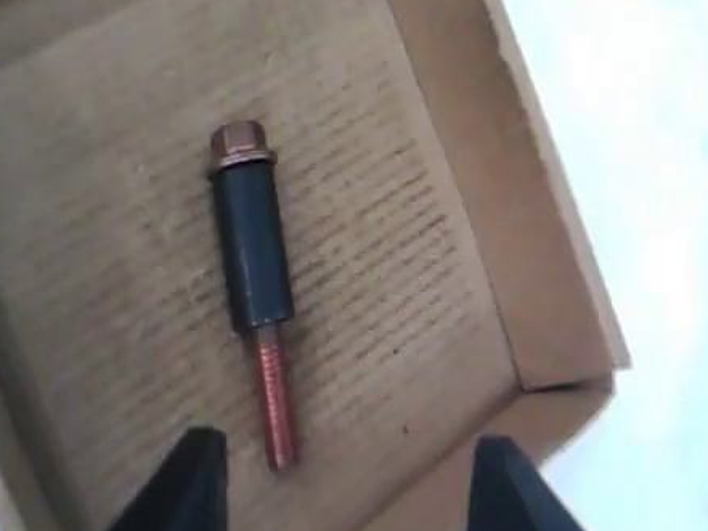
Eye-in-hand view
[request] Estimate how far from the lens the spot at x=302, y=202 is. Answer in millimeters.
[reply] That's 202 mm.
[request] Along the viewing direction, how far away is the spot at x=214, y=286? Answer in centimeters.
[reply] The depth is 19.3 cm.
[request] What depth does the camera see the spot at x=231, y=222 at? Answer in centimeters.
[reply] I'd estimate 18.4 cm.
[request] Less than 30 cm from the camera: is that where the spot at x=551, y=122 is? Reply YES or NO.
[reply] YES
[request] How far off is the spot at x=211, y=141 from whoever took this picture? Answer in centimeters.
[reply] It's about 19.4 cm away.
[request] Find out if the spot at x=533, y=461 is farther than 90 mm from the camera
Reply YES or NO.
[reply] YES
